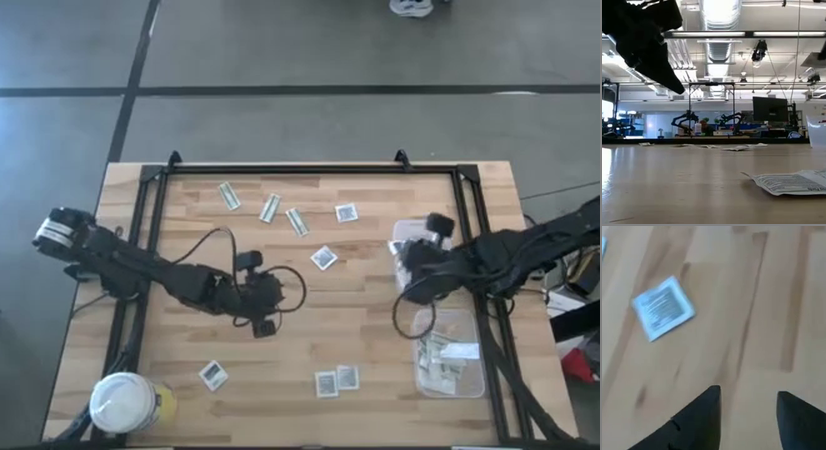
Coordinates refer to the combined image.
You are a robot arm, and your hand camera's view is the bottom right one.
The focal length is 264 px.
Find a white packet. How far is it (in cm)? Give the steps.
Position in the image: (664, 306)
Edge pixels: (641, 321), (685, 295)
Span in the image = √((685 - 641)² + (321 - 295)²) = 51 px
Real span ≈ 5.3 cm
Distance from the camera = focal length · real span / span in the image = 264 · 5.3 / 51 = 27.4 cm
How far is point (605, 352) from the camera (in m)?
0.267
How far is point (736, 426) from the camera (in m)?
0.208
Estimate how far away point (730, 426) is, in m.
0.210
